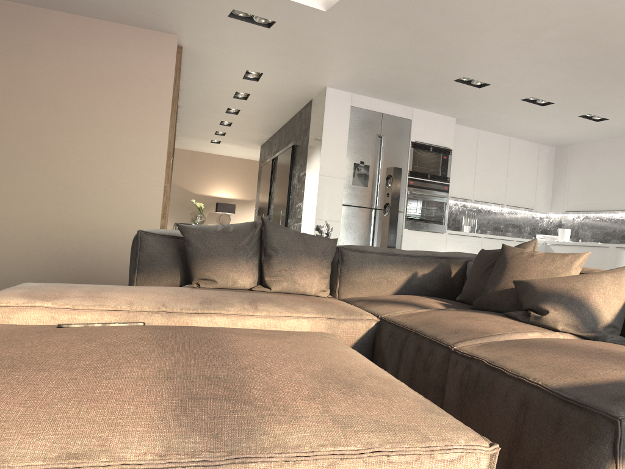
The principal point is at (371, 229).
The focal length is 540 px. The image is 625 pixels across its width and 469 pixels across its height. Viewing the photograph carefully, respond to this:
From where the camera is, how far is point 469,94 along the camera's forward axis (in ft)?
19.9

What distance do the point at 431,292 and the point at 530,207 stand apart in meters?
5.47

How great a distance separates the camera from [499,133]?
783 centimetres

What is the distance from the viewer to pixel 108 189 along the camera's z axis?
4784 mm

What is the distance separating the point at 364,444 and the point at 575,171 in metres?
7.97

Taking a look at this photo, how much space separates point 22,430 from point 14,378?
0.20 metres

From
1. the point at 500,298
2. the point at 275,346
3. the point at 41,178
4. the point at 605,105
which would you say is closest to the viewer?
the point at 275,346

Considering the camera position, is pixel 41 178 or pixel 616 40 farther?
pixel 41 178

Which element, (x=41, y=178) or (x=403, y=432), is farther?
(x=41, y=178)

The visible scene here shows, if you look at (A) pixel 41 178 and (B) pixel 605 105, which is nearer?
(A) pixel 41 178

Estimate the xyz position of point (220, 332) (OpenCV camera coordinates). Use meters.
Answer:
(-0.39, 0.26, 1.37)

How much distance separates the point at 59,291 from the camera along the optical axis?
2.13 metres

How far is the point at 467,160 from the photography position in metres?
7.59

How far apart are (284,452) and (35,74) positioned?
4.98m

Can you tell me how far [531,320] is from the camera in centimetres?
203

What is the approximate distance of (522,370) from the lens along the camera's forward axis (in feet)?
4.77

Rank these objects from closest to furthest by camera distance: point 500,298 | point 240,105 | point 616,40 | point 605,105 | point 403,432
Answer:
point 403,432 < point 500,298 < point 616,40 < point 605,105 < point 240,105

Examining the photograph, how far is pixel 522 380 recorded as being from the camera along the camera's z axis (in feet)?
4.60

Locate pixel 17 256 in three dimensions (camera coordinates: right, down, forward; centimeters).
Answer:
(-300, 23, 454)

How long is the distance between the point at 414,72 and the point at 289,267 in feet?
11.2

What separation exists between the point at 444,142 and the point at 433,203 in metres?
0.82

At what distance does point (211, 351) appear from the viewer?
113 cm

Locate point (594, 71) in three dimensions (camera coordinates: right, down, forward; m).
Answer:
(2.08, -1.47, 5.01)
